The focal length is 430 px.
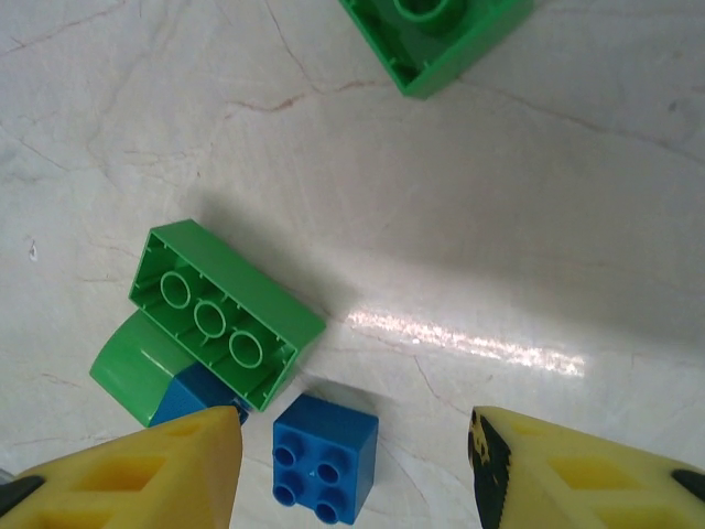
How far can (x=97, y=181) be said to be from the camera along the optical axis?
178 millimetres

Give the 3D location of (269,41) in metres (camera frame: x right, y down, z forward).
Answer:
(-0.024, -0.068, 0.131)

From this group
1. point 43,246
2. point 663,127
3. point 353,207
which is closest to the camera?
point 663,127

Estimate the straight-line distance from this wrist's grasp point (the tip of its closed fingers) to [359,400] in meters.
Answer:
0.062

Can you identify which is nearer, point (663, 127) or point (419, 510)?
point (663, 127)

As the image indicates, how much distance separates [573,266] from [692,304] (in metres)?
0.028

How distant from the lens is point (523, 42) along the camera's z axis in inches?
4.11

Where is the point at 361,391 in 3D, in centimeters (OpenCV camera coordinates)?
(0.5, 4.4, 15.2)

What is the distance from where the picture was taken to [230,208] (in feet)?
0.504

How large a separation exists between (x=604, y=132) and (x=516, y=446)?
0.077m

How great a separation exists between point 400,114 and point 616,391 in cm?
9.7

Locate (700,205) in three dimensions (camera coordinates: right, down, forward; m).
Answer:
(0.081, -0.014, 0.099)

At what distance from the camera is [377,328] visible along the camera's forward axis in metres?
0.142

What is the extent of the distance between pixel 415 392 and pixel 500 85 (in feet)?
0.313

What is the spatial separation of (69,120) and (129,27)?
0.166ft

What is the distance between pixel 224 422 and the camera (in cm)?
8.2

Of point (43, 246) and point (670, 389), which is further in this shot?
point (43, 246)

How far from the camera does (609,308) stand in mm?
112

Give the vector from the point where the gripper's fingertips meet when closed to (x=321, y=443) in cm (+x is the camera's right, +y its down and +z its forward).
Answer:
(-1.0, 2.3, 4.7)

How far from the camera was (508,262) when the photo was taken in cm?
12.0

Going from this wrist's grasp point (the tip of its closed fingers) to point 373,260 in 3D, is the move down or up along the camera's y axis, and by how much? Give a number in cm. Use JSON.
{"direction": "up", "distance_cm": 3.7}

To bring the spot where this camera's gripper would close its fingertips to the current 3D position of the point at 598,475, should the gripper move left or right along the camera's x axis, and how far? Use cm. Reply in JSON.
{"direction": "right", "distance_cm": 3.9}

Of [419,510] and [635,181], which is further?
[419,510]

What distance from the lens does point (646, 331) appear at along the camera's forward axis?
4.34 inches

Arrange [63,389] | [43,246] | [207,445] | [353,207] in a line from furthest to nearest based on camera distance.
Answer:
[63,389] > [43,246] > [353,207] > [207,445]

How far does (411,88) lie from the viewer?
3.77 inches
